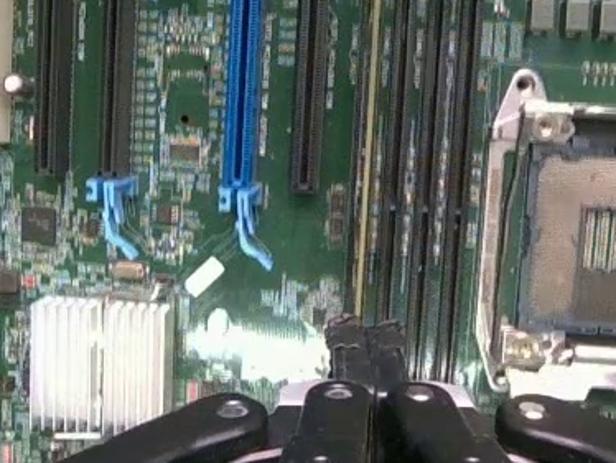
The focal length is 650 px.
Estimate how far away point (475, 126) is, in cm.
20.5
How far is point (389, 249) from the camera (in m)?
0.207
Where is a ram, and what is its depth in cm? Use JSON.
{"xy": [369, 142], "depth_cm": 20.5}
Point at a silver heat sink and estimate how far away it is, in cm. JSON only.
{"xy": [98, 360], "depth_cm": 20.6}
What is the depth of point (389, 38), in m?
0.203
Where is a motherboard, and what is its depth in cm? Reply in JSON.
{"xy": [196, 76], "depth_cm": 20.9}
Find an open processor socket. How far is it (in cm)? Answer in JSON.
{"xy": [608, 224], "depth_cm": 20.4}
